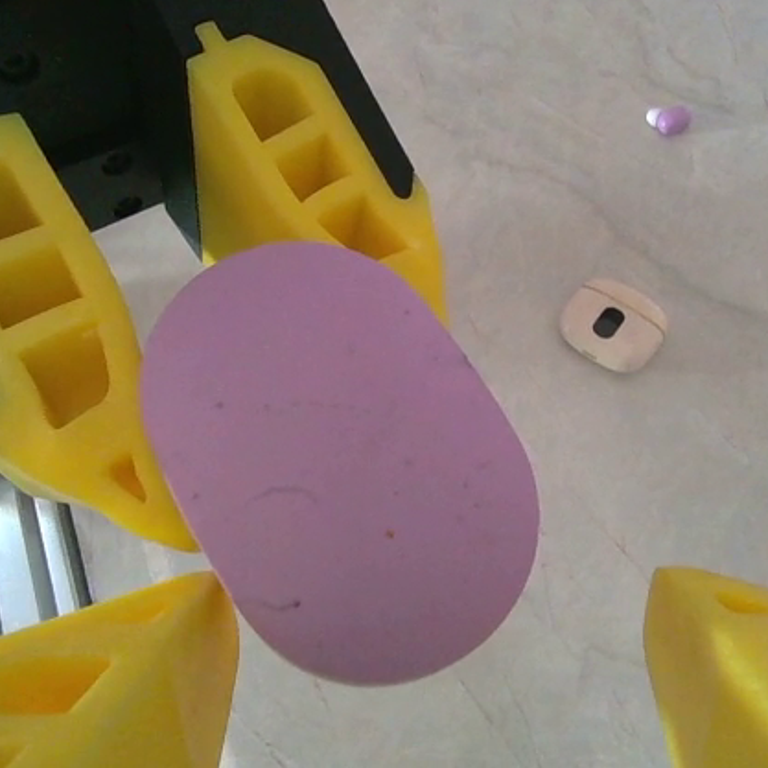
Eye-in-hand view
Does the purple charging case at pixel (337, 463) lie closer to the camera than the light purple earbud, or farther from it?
closer
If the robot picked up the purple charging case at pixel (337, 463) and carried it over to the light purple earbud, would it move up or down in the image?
up
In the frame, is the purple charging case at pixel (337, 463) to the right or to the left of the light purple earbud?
left
